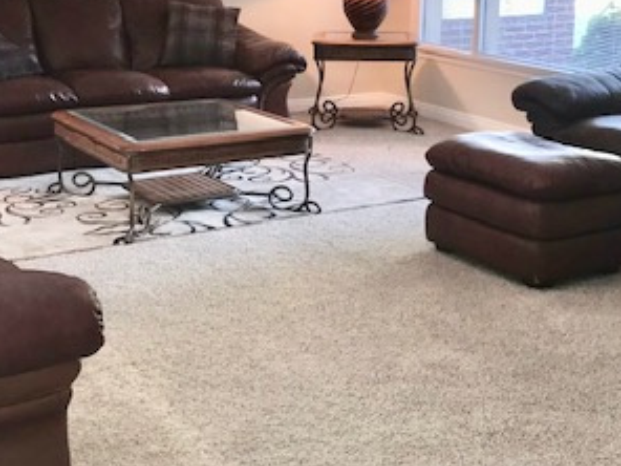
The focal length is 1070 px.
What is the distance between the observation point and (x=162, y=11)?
251 inches

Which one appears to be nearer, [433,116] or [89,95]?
[89,95]

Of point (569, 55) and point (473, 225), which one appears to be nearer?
point (473, 225)

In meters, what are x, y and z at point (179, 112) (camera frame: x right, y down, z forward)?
(-0.63, -0.58, 5.09)

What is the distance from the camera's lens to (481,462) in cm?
282

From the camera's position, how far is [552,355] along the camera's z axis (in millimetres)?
3484

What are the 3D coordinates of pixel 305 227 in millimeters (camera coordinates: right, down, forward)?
(-25, -26, 4760)

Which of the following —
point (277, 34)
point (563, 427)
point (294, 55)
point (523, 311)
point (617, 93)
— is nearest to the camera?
point (563, 427)

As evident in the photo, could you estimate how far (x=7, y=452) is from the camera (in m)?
2.19

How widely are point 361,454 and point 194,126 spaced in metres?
2.32

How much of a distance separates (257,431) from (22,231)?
6.83 ft

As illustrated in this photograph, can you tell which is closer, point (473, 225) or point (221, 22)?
point (473, 225)

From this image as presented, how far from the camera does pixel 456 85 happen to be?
705 cm

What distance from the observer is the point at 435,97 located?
727 centimetres

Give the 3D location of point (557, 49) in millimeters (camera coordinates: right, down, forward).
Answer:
(1458, -1090, 6351)

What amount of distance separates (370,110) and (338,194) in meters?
1.82

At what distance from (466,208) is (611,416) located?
1306 millimetres

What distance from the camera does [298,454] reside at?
2837 mm

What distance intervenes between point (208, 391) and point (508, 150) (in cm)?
164

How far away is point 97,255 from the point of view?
4.33 m

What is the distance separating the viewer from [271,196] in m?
5.17

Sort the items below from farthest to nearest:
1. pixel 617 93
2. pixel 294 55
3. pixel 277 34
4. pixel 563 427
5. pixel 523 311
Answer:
pixel 277 34 → pixel 294 55 → pixel 617 93 → pixel 523 311 → pixel 563 427

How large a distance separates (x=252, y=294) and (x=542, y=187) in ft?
3.66
